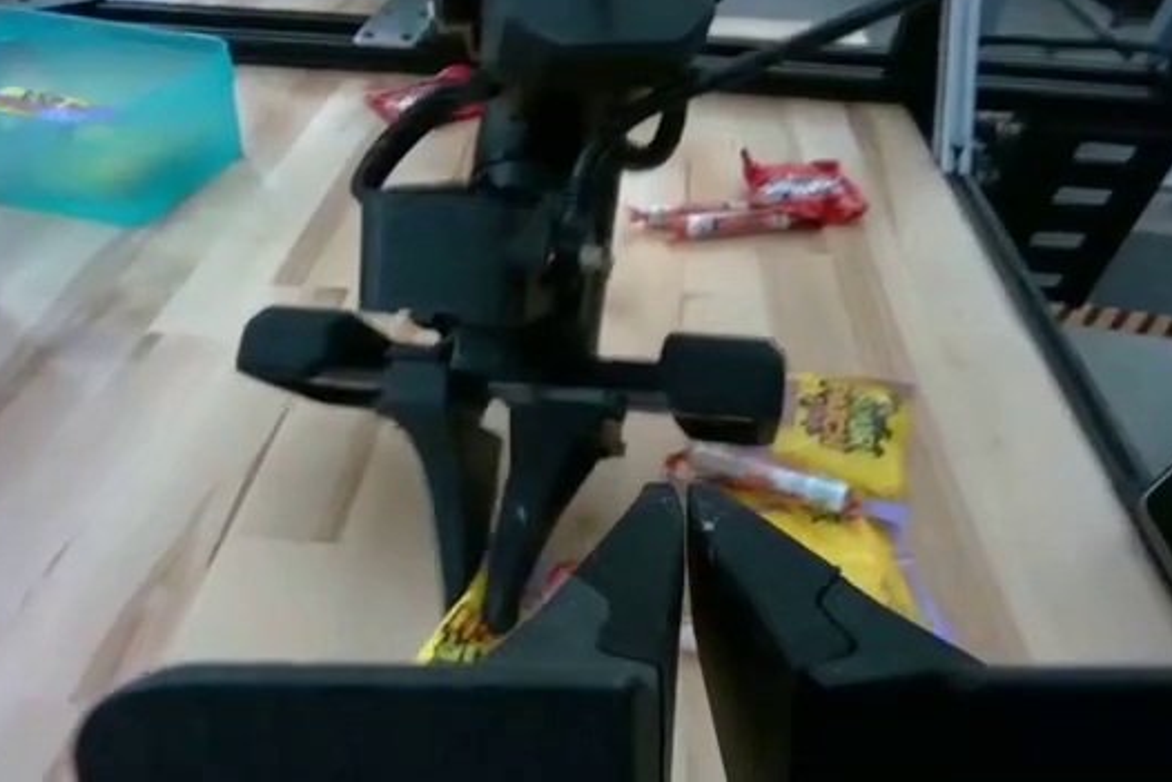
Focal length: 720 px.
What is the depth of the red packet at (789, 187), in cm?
44.7
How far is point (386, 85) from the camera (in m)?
0.557
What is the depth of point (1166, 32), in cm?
59.0
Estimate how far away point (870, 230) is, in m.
0.440
